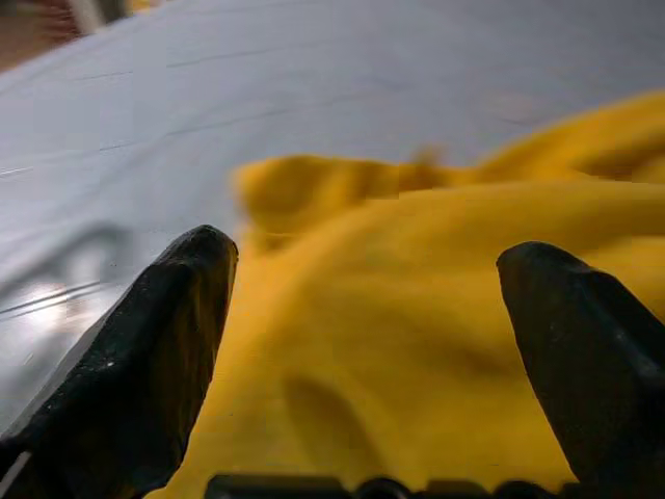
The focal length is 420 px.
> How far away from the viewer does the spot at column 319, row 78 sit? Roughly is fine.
0.36 m
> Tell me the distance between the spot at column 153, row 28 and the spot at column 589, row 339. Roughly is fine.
0.47 m
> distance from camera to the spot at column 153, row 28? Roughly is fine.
0.41 m
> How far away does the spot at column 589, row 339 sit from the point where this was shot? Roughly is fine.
0.07 m
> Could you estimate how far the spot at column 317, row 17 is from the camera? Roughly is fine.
0.45 m
